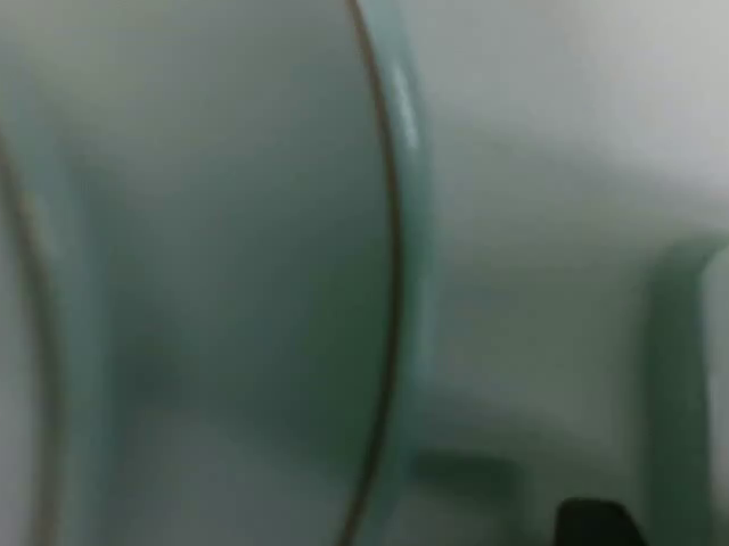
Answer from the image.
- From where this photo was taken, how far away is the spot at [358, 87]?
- 13.3 cm
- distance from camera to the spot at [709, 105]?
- 13.6 cm
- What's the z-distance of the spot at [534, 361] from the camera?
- 13.9 cm
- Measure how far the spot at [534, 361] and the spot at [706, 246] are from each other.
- 2.7 cm
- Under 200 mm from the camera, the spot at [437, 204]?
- yes
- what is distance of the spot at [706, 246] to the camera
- 13.6 cm
